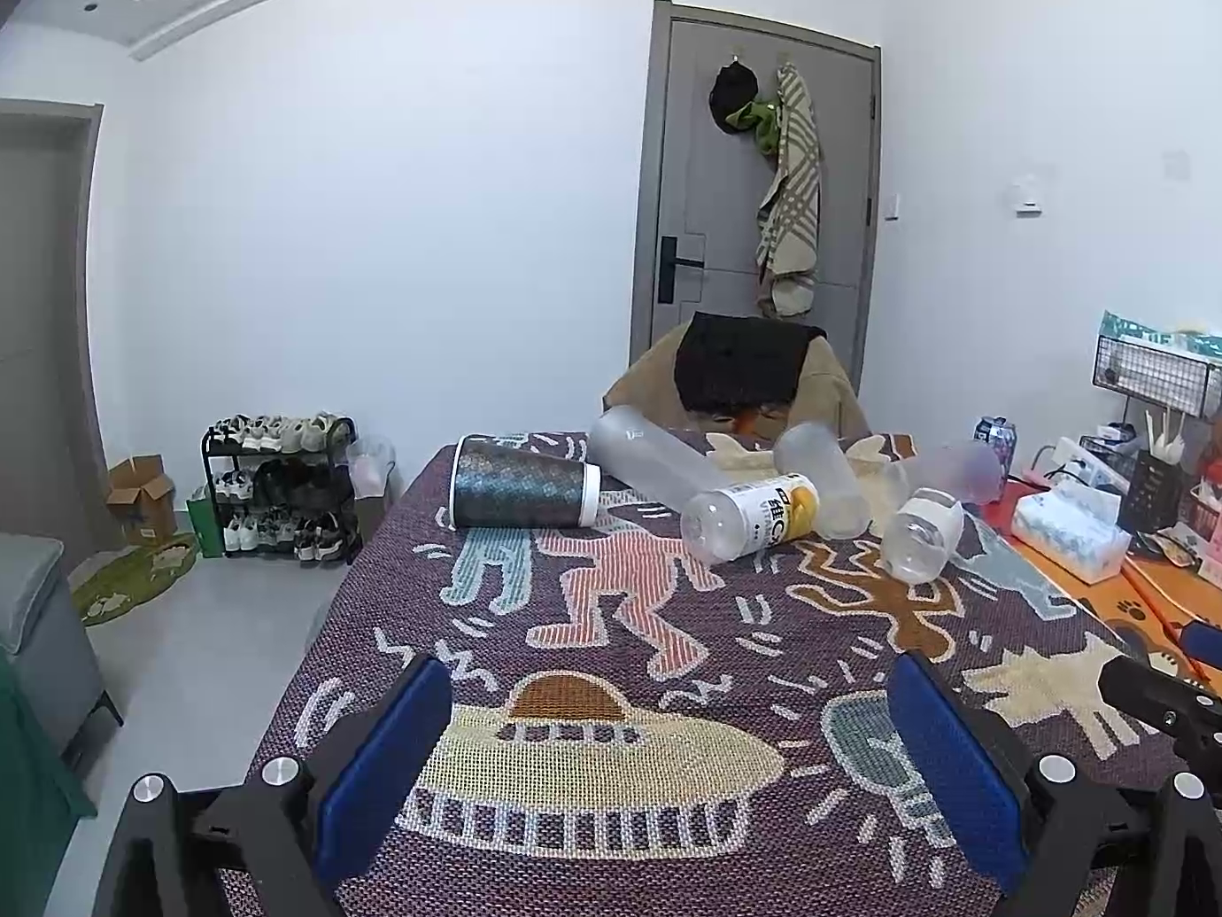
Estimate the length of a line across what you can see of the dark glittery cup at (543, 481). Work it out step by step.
Real size ≈ 13.9 cm
Endpoints: (450, 483), (601, 480)
Apparent size = √((601 − 450)² + (483 − 480)²) = 151 px
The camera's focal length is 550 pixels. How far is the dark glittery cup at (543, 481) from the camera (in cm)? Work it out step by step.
Distance = focal length × real size / apparent size = 550 × 13.9 / 151 = 50.6 cm
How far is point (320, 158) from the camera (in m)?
1.368
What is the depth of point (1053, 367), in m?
1.025
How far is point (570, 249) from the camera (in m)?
1.689
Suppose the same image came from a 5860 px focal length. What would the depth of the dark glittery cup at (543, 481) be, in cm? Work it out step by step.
Distance = focal length × real size / apparent size = 5860 × 13.9 / 151 = 539.4 cm
